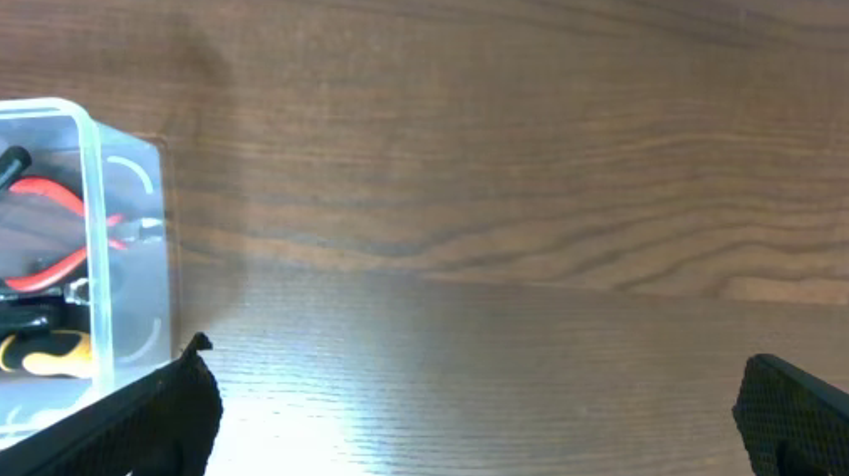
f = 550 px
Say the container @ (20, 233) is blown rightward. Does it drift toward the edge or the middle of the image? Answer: The middle
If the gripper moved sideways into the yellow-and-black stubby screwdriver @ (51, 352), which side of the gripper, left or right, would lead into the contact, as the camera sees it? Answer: Left
